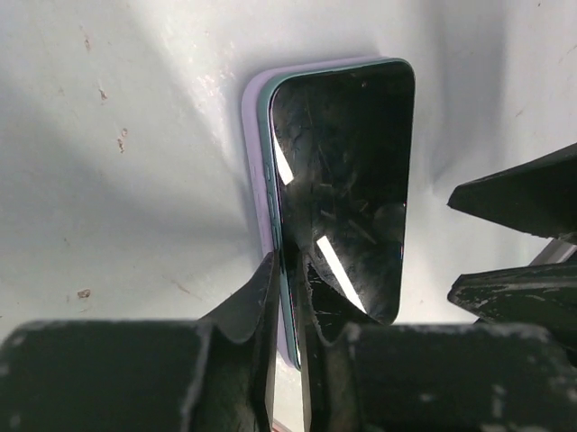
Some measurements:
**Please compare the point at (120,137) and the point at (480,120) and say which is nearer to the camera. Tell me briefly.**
The point at (120,137) is closer.

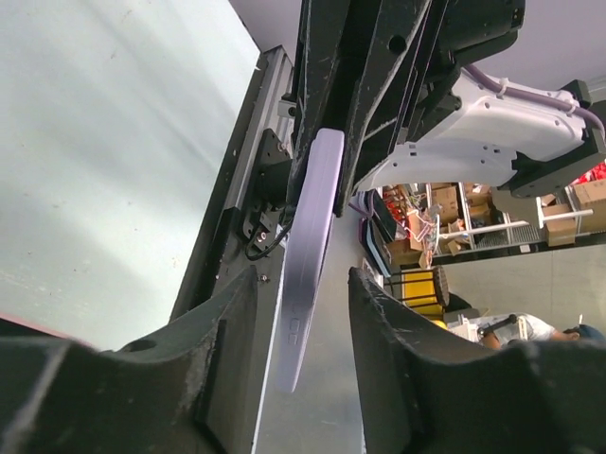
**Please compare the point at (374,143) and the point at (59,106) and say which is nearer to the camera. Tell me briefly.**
The point at (374,143) is closer.

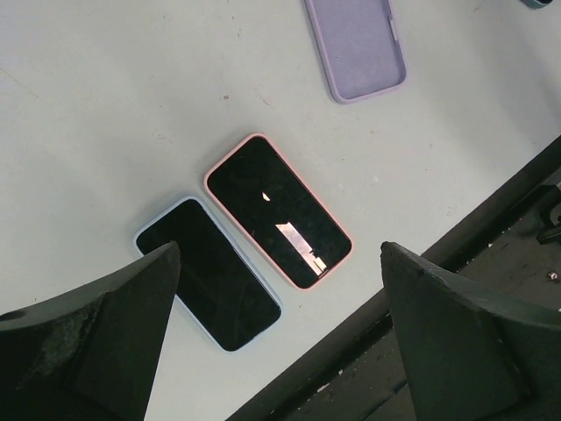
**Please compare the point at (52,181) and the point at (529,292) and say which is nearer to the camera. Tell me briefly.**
The point at (52,181) is closer.

